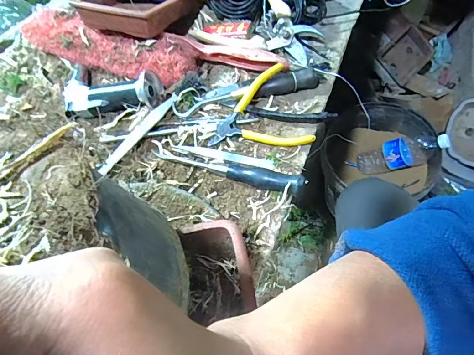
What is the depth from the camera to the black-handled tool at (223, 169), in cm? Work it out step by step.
Opposite edges: (157, 155), (305, 188)
Physical span parallel to the image plane ≈ 16.4 cm
Span in pixels = √((305 − 157)² + (188 − 155)²) = 152 px
Focal length ≈ 340 px
Depth = focal length × physical span ÷ span in pixels = 340 × 16.4 ÷ 152 = 36.7 cm
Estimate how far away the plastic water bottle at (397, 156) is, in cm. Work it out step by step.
Opposite edges: (356, 162), (450, 143)
Physical span parallel to the image plane ≈ 23.5 cm
Span in pixels = √((450 − 356)² + (162 − 143)²) = 96 px
Depth = focal length × physical span ÷ span in pixels = 340 × 23.5 ÷ 96 = 83.2 cm
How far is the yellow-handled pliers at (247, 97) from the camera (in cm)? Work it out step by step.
Opposite edges: (210, 139), (315, 139)
Physical span parallel to the image plane ≈ 12.4 cm
Span in pixels = 315 − 210 = 105 px
Depth = focal length × physical span ÷ span in pixels = 340 × 12.4 ÷ 105 = 40.2 cm
